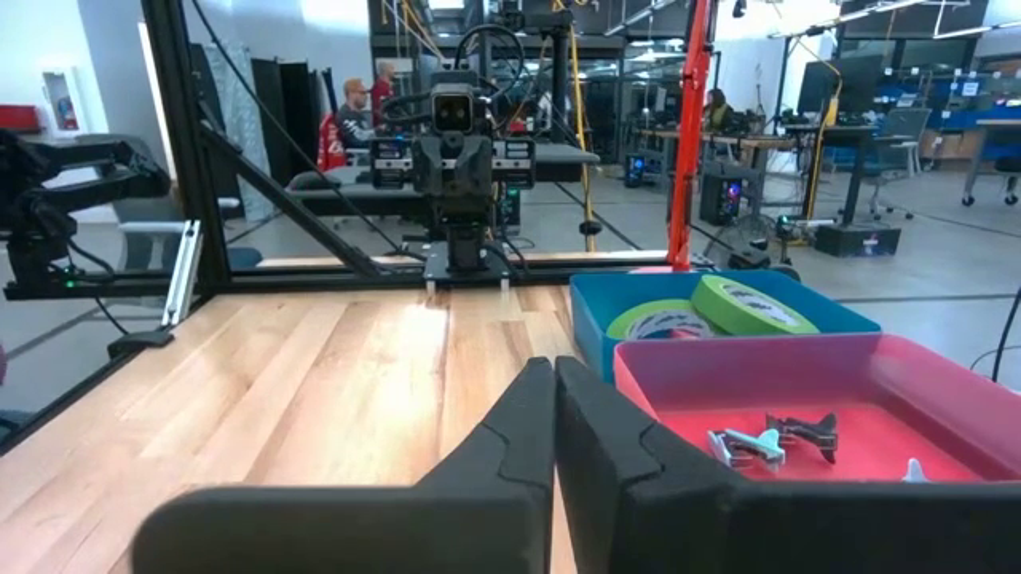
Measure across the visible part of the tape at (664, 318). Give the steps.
True size ≈ 8.7 cm
Edges: (613, 320), (700, 318)
Apparent size = √((700 - 613)² + (320 - 318)²) = 87 px
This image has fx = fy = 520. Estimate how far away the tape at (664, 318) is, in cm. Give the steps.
Depth = focal length · true size / apparent size = 520 · 8.7 / 87 = 52.0 cm
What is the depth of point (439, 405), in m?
0.458
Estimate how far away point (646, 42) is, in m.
5.048
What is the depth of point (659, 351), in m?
0.426
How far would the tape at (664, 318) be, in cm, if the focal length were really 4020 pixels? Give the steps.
Depth = focal length · true size / apparent size = 4020 · 8.7 / 87 = 402.0 cm
